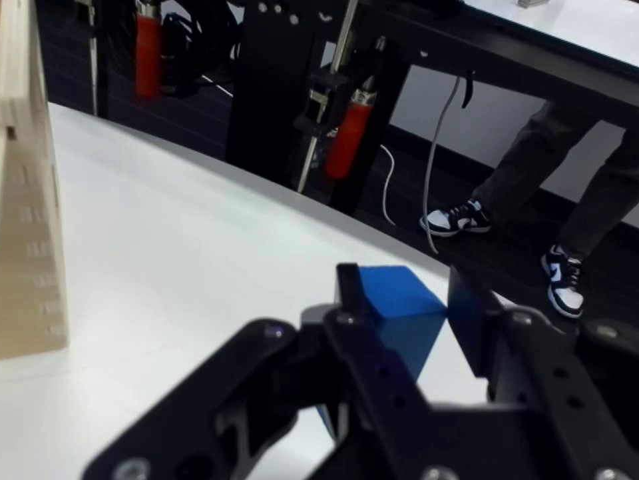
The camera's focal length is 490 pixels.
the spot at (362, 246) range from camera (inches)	14
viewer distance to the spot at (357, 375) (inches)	4
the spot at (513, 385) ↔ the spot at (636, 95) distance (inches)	11
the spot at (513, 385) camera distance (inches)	4
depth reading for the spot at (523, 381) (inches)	4
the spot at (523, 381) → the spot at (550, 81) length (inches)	10
